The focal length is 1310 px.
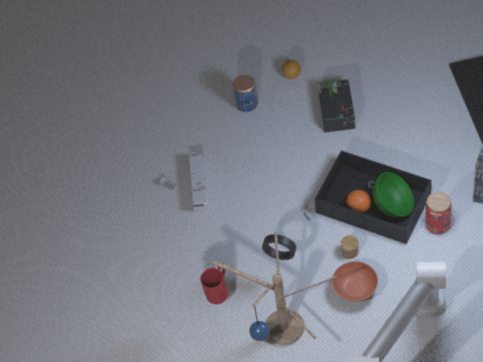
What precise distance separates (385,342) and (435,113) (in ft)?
3.265

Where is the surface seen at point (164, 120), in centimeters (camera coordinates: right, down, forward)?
(-25.4, -20.0, 431.4)

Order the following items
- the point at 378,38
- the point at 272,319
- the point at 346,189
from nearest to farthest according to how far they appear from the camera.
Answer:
1. the point at 272,319
2. the point at 346,189
3. the point at 378,38

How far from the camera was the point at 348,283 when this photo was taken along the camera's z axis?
3879 mm

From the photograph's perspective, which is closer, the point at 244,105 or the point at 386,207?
the point at 386,207

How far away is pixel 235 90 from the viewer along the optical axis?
4.230 metres

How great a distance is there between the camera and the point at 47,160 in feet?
13.988

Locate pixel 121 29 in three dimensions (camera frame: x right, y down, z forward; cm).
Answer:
(-41.9, -52.7, 456.9)

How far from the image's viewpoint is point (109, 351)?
12.555ft

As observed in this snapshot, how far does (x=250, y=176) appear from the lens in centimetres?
414.6

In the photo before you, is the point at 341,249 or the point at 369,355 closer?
the point at 369,355

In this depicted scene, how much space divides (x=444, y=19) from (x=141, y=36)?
1.041 m

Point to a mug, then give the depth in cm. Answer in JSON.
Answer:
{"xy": [214, 285], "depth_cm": 372.6}

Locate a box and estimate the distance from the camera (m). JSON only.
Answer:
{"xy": [198, 181], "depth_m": 4.106}

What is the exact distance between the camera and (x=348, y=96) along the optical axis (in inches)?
165.95

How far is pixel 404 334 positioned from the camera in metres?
3.766

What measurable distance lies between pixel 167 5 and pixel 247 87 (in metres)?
0.581

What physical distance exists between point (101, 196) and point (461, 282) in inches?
45.60

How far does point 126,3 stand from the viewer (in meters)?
4.641
